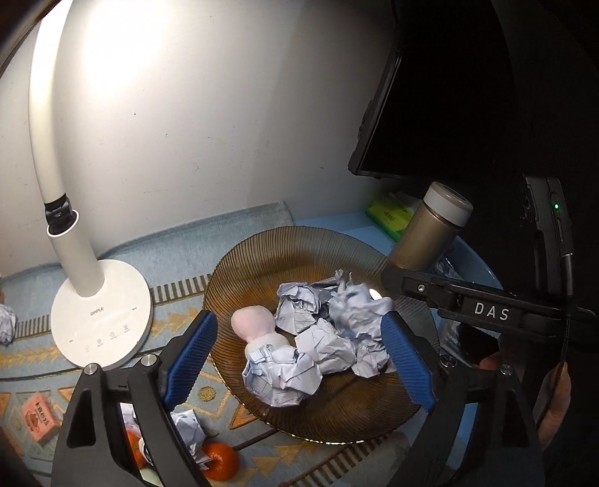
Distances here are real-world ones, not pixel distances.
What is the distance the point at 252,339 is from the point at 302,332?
5.2 cm

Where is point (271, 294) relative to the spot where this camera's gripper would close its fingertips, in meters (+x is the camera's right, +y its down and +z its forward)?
(-0.032, 0.022, 0.162)

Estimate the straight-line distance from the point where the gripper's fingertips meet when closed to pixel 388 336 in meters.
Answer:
0.06

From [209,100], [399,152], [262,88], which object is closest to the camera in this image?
[209,100]

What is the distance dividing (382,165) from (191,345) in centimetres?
31.2

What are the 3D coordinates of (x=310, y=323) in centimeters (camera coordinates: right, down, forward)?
(1.4, 7.7, 23.4)

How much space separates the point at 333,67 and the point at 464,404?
381 millimetres

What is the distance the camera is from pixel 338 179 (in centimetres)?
43.6

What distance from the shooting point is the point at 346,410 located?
19.3cm

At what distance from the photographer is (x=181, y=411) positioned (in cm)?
16.4

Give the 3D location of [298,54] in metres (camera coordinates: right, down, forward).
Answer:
(0.003, -0.257, 0.222)

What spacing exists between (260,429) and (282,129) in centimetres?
37.3

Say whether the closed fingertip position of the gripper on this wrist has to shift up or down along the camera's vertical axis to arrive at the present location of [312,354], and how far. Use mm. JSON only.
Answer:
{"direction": "down", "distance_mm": 70}

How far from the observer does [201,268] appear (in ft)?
1.00

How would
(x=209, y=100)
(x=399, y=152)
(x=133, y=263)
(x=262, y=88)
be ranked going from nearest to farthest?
(x=209, y=100), (x=262, y=88), (x=133, y=263), (x=399, y=152)

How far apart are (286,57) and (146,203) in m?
0.27

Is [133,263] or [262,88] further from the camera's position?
[133,263]

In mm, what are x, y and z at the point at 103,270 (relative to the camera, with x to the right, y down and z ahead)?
(-259, 27, 225)

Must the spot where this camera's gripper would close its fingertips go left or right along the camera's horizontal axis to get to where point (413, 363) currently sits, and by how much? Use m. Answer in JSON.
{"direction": "right", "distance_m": 0.045}

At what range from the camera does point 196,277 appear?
0.29 m

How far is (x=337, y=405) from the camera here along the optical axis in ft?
0.67

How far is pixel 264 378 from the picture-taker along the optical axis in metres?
0.17

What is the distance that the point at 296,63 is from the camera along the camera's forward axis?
230 mm

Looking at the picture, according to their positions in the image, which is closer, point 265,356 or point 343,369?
point 265,356

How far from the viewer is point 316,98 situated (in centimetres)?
28.6

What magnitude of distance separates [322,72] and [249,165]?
177 mm

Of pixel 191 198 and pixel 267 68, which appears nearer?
pixel 267 68
